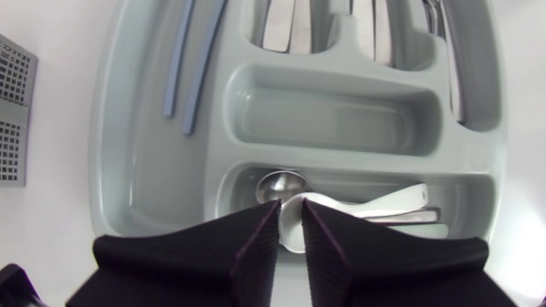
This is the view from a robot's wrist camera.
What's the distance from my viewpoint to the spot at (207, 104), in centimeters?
I'd say 17.2 cm.
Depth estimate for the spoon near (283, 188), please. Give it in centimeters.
14.4 cm from the camera.
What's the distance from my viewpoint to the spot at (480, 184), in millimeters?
Around 141 mm.
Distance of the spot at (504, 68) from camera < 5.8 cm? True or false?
false
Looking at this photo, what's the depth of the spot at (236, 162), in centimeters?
I'd say 13.1 cm.
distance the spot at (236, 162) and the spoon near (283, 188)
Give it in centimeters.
Roughly 3.1 cm.
